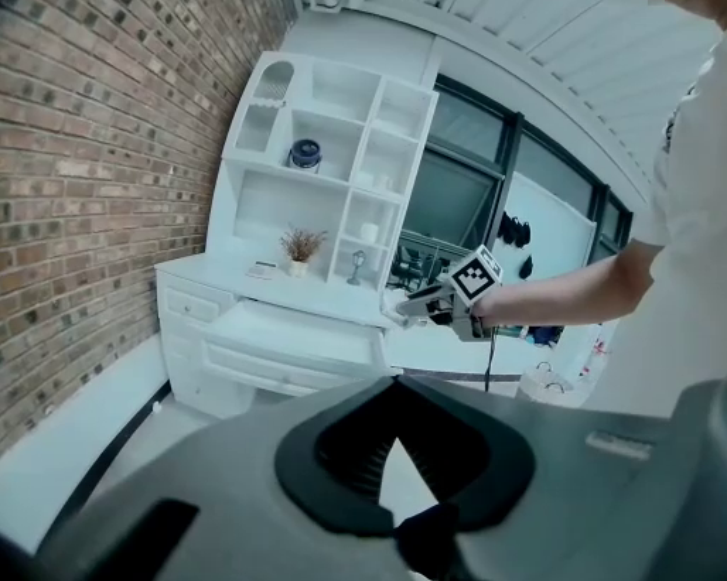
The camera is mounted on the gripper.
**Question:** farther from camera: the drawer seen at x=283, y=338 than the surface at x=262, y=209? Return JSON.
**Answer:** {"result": false}

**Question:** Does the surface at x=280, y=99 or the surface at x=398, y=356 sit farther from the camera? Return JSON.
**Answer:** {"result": "surface at x=398, y=356"}

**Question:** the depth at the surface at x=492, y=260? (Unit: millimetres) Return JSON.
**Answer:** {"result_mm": 325}

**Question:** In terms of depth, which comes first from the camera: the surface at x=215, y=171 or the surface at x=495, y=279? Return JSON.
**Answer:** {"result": "surface at x=495, y=279"}

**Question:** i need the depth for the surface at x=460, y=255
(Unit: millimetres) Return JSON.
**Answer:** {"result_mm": 1710}

